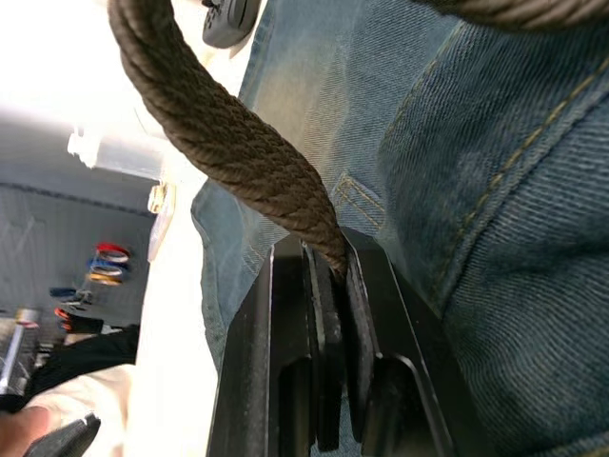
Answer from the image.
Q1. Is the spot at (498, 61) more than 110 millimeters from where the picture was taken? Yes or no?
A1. no

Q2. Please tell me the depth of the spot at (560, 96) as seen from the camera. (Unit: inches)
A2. Seen from the camera, the spot at (560, 96) lies at a depth of 2.7 inches.

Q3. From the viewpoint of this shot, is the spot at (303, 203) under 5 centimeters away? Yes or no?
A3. no

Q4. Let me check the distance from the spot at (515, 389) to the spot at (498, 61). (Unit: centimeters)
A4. The direct distance between the spot at (515, 389) and the spot at (498, 61) works out to 6.8 centimeters.

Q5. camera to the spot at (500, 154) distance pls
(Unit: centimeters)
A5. Seen from the camera, the spot at (500, 154) lies at a depth of 7.9 centimeters.

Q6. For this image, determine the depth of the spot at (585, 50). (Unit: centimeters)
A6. In this image, the depth of the spot at (585, 50) is roughly 6.4 centimeters.

